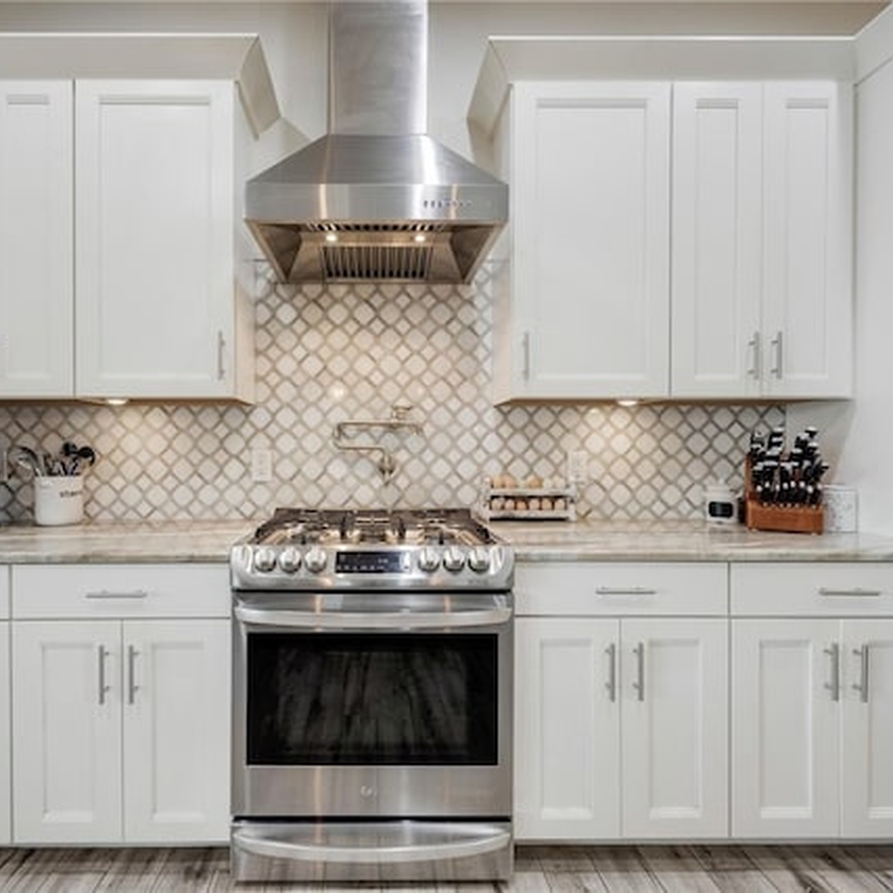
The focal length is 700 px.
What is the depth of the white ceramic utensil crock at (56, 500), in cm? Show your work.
Edge pixels: (33, 500), (85, 500)
True span ~ 19.5 cm
Apparent span = 85 - 33 = 52 px
Depth = focal length * true span / apparent span = 700 * 19.5 / 52 = 262.5 cm
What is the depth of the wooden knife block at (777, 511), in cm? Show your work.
Edge pixels: (744, 507), (823, 507)
True span ~ 27.3 cm
Apparent span = 823 - 744 = 79 px
Depth = focal length * true span / apparent span = 700 * 27.3 / 79 = 241.9 cm
